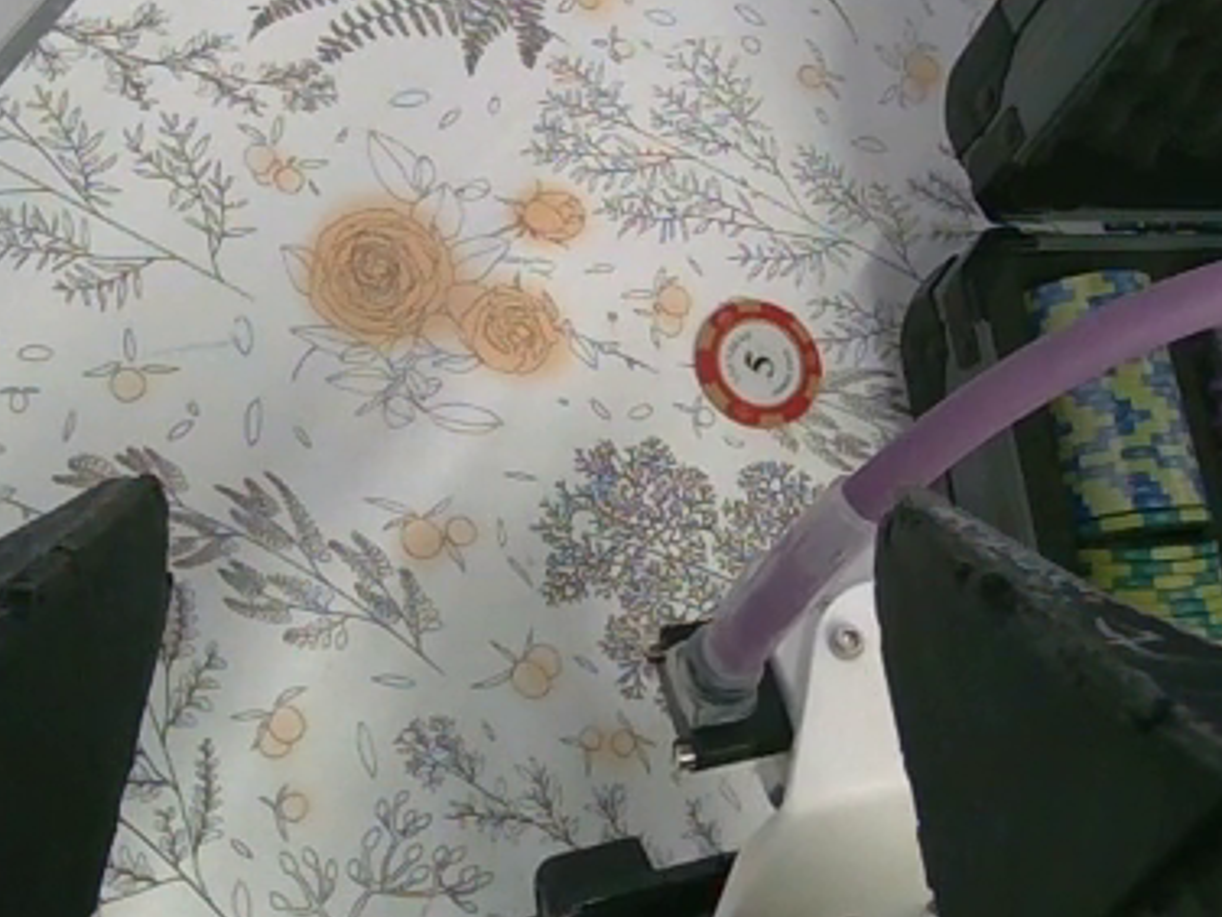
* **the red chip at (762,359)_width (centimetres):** 3.9
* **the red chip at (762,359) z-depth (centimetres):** 42.4
